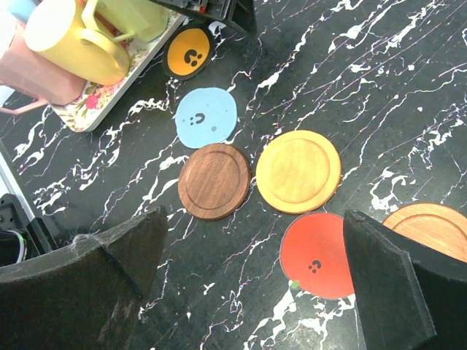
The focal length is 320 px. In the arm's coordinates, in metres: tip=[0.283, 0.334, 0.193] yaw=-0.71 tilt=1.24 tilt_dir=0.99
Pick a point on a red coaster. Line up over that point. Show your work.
Red coaster: pixel (312, 254)
Where the gripper would land: (320, 253)
Offset right in the image: about -0.007 m
Offset up in the image: about -0.001 m
Image right, in the arm's axes = (cos(yaw), sin(yaw)) = (cos(-0.71), sin(-0.71)) = (0.758, -0.652)
Image up, in the arm's axes = (-sin(yaw), cos(yaw)) = (0.652, 0.758)
Move = offset right * image right + offset up * image up = -0.007 * (0.758, -0.652) + (-0.001) * (0.652, 0.758) = (-0.006, 0.004) m
Goal = tip + move = (0.283, 0.334) + (-0.006, 0.004) = (0.277, 0.338) m
Distance to move = sqrt((-0.006)^2 + 0.004^2) = 0.007 m
Lined up to begin with (within 0.02 m)? 0.007 < 0.02, so yes
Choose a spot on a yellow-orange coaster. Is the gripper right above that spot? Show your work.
Yellow-orange coaster: pixel (299, 163)
Where the gripper would land: (320, 253)
Offset right in the image: about -0.015 m
Offset up in the image: about 0.091 m
Image right, in the arm's axes = (cos(yaw), sin(yaw)) = (cos(-0.71), sin(-0.71)) = (0.758, -0.652)
Image up, in the arm's axes = (-sin(yaw), cos(yaw)) = (0.652, 0.758)
Move = offset right * image right + offset up * image up = -0.015 * (0.758, -0.652) + 0.091 * (0.652, 0.758) = (0.048, 0.079) m
Goal = tip + move = (0.283, 0.334) + (0.048, 0.079) = (0.331, 0.413) m
Distance to move = sqrt(0.048^2 + 0.079^2) = 0.092 m
Lined up (within 0.02 m)? 0.092 >= 0.02, so no
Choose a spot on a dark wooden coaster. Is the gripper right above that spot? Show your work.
Dark wooden coaster: pixel (215, 175)
Where the gripper would land: (320, 253)
Offset right in the image: about -0.112 m
Offset up in the image: about 0.091 m
Image right, in the arm's axes = (cos(yaw), sin(yaw)) = (cos(-0.71), sin(-0.71)) = (0.758, -0.652)
Image up, in the arm's axes = (-sin(yaw), cos(yaw)) = (0.652, 0.758)
Move = offset right * image right + offset up * image up = -0.112 * (0.758, -0.652) + 0.091 * (0.652, 0.758) = (-0.026, 0.142) m
Goal = tip + move = (0.283, 0.334) + (-0.026, 0.142) = (0.257, 0.476) m
Distance to move = sqrt((-0.026)^2 + 0.142^2) = 0.144 m
Lined up (within 0.02 m)? 0.144 >= 0.02, so no
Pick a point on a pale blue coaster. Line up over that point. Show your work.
Pale blue coaster: pixel (205, 118)
Where the gripper would land: (320, 253)
Offset right in the image: about -0.130 m
Offset up in the image: about 0.169 m
Image right, in the arm's axes = (cos(yaw), sin(yaw)) = (cos(-0.71), sin(-0.71)) = (0.758, -0.652)
Image up, in the arm's axes = (-sin(yaw), cos(yaw)) = (0.652, 0.758)
Move = offset right * image right + offset up * image up = -0.130 * (0.758, -0.652) + 0.169 * (0.652, 0.758) = (0.012, 0.213) m
Goal = tip + move = (0.283, 0.334) + (0.012, 0.213) = (0.295, 0.547) m
Distance to move = sqrt(0.012^2 + 0.213^2) = 0.213 m
Lined up to begin with (within 0.02 m)? 0.213 >= 0.02, so no
